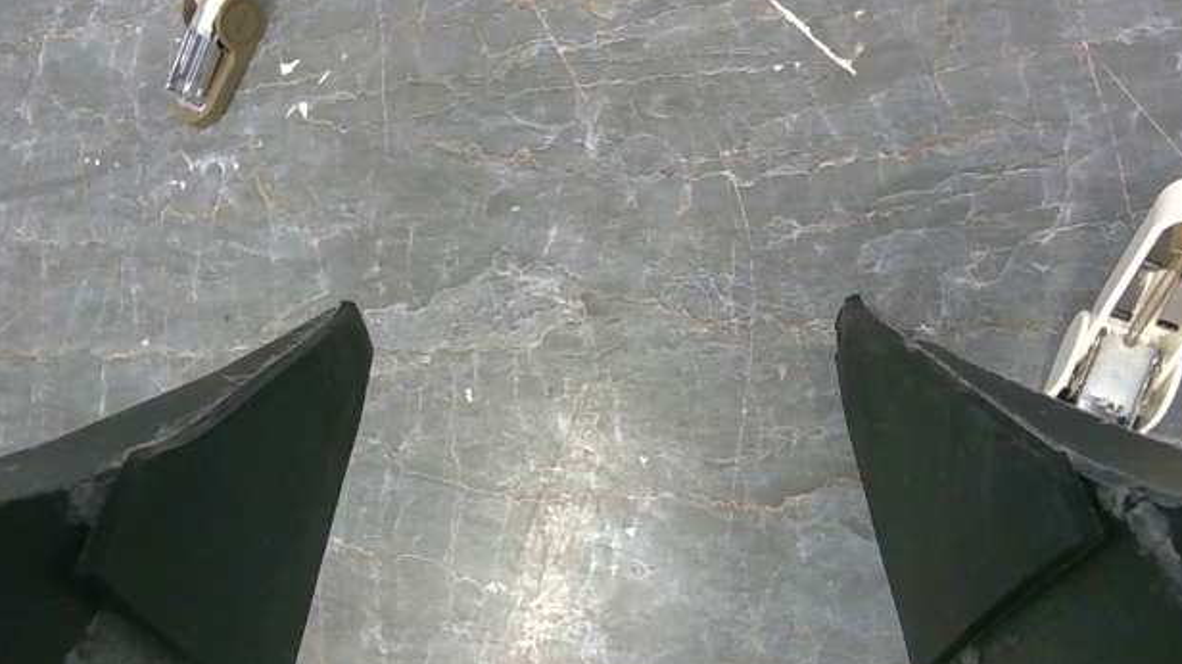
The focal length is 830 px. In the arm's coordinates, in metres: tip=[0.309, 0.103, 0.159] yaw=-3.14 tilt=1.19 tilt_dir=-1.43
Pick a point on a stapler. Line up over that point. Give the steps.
Stapler: at (225, 20)
Where the gripper would land: (741, 393)
Gap right in the image ≈ -0.225 m
Gap up in the image ≈ 0.172 m
Image right, in the arm's axes = (cos(yaw), sin(yaw)) = (cos(-3.14), sin(-3.14)) = (-1.000, -0.002)
Image up, in the arm's axes = (-sin(yaw), cos(yaw)) = (0.002, -1.000)
Move = gap right × image right + gap up × image up = -0.225 × (-1.000, -0.002) + 0.172 × (0.002, -1.000) = (0.225, -0.172) m
New position = tip + move = (0.309, 0.103) + (0.225, -0.172) = (0.534, -0.069) m
Distance to move = √(0.225² + (-0.172)²) = 0.283 m
Lined up already (within 0.02 m)? 0.283 ≥ 0.02, so no
